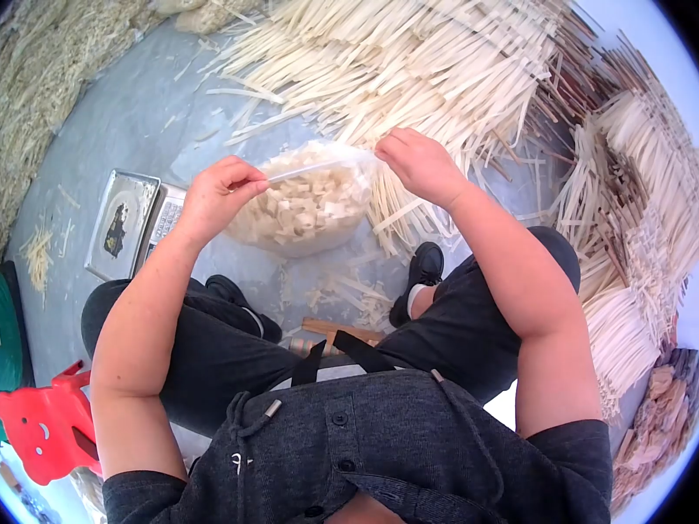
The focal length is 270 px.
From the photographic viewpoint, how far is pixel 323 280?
28.16 inches

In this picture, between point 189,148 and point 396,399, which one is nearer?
point 396,399

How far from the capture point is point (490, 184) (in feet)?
2.602

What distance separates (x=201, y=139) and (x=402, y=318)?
814 mm

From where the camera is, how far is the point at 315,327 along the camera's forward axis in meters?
0.686

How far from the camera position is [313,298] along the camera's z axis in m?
0.710

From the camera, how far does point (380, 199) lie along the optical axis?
70.7 cm

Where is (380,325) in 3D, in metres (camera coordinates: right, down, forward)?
(0.087, 0.175, 0.726)

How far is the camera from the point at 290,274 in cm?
70.8

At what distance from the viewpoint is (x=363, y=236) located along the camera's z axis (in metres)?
0.724

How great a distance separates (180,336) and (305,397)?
0.225 metres

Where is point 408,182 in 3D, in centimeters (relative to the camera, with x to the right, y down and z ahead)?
(7.7, -10.3, 33.2)

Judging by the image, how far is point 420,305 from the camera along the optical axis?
2.005ft

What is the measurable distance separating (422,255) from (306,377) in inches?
19.45

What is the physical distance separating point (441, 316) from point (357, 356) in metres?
0.134

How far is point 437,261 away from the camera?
70.9 cm

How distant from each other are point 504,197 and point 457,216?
65.8 centimetres

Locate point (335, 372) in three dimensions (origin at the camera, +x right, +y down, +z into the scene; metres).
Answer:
(-0.017, 0.144, 0.330)

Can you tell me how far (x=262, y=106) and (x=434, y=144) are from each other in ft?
2.197
